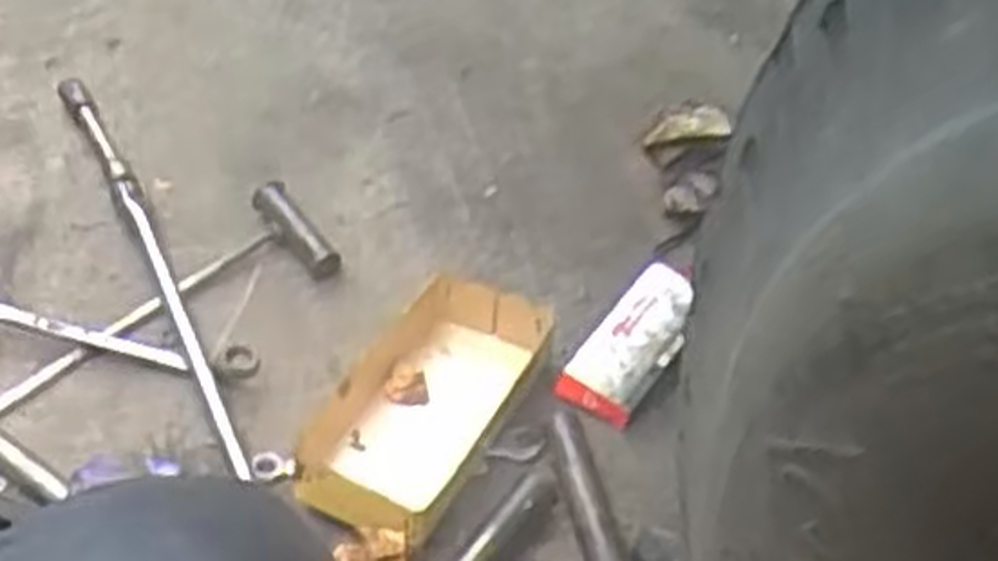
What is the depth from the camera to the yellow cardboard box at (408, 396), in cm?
93.5
